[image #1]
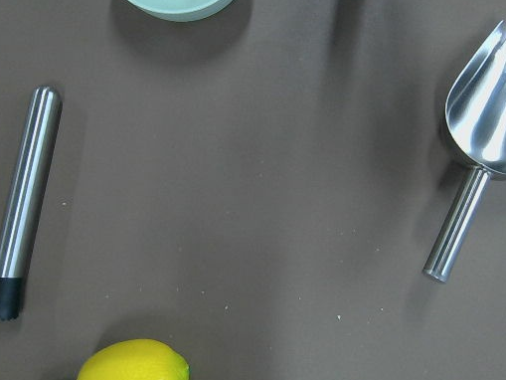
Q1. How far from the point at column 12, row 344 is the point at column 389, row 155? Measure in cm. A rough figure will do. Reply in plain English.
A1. Between the point at column 389, row 155 and the point at column 12, row 344, the distance is 37 cm.

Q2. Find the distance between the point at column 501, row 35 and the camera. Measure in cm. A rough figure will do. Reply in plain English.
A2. The range from the camera to the point at column 501, row 35 is 38 cm.

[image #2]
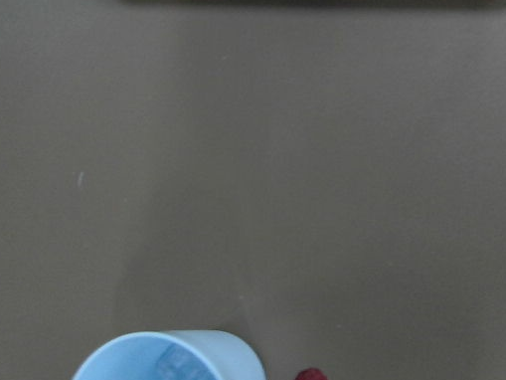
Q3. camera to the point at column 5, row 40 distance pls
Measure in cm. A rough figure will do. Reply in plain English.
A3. The estimated depth of the point at column 5, row 40 from the camera is 34 cm.

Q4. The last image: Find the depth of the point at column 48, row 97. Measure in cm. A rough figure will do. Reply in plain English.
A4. Along the camera's viewing axis, the point at column 48, row 97 is 32 cm out.

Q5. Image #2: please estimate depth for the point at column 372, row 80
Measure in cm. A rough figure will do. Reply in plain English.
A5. The z-distance from the camera to the point at column 372, row 80 is 26 cm.

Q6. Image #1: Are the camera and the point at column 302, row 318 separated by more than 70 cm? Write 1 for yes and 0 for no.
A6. 0

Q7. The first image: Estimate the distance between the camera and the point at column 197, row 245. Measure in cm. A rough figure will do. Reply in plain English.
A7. The distance from the camera to the point at column 197, row 245 comes out to 41 cm.

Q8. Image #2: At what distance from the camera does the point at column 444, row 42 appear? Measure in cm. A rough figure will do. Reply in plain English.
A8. Looking through the camera, the point at column 444, row 42 is about 25 cm away.

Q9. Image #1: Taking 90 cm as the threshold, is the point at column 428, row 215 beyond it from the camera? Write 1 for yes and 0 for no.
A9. 0

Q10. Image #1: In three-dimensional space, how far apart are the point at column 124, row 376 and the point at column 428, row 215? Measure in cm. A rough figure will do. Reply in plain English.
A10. As the crow flies, the point at column 124, row 376 to the point at column 428, row 215 is 28 cm.

